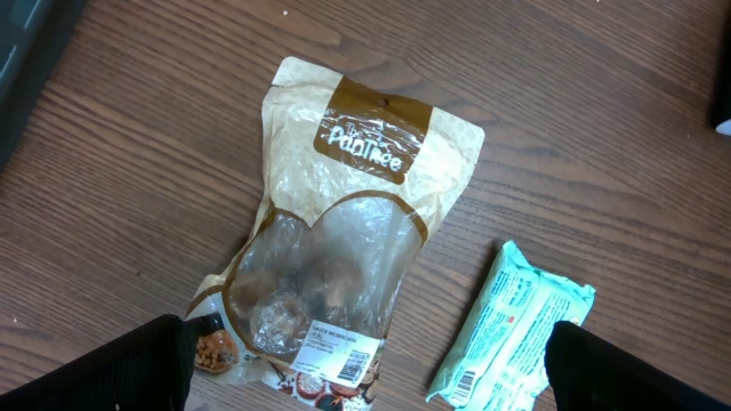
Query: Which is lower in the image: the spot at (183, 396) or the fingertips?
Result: In the image, the spot at (183, 396) appears lower than the fingertips.
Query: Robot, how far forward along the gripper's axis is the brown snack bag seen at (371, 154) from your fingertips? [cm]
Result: Close to 17.0 centimetres.
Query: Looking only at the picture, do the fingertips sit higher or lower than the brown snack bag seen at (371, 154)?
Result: The fingertips are lower in the picture.
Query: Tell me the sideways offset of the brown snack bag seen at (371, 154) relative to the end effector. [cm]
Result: 0.4 centimetres to the right.
